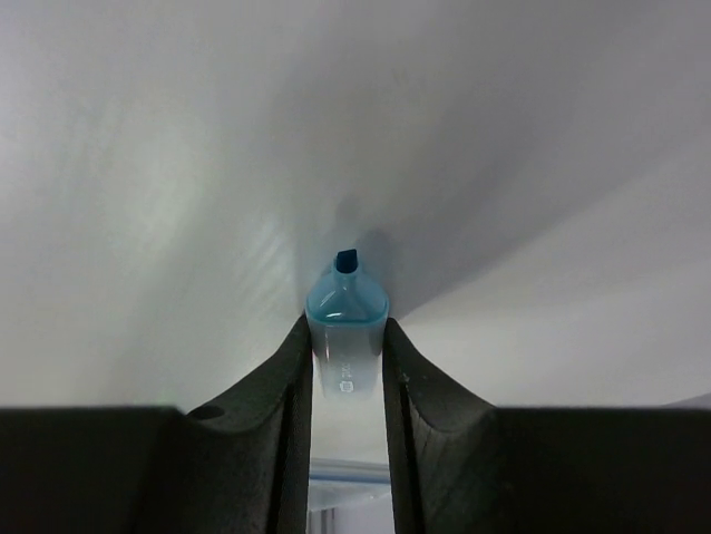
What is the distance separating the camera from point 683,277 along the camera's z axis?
0.139 m

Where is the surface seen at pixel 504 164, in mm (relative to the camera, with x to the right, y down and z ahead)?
(33, -22, 95)

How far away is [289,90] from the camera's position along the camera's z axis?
0.078 meters

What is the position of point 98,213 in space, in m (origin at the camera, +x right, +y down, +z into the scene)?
(-0.060, -0.013, 0.101)

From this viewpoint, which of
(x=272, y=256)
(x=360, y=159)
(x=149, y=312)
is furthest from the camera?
(x=149, y=312)

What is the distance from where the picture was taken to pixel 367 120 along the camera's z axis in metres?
0.084

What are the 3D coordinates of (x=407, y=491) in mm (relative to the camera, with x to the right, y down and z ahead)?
(9, 41, 79)

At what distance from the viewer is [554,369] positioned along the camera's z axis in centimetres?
20.1

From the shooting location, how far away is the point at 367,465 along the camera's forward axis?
1.228ft

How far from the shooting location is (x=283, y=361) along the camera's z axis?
0.344 feet

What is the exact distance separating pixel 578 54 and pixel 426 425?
0.221 feet

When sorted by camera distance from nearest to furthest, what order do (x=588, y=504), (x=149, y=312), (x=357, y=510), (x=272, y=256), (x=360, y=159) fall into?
(x=588, y=504) → (x=360, y=159) → (x=272, y=256) → (x=149, y=312) → (x=357, y=510)

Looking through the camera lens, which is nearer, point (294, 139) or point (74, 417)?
point (74, 417)

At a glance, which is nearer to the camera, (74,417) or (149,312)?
(74,417)

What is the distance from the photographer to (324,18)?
68mm

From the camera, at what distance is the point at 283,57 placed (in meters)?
0.073

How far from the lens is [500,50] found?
0.074 metres

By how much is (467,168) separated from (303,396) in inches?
2.53

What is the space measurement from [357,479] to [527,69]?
1.307 feet

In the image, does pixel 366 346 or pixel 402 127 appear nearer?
pixel 402 127

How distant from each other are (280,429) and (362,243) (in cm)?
5.6

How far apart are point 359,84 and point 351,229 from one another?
0.040m

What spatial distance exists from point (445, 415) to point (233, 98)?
6.7cm
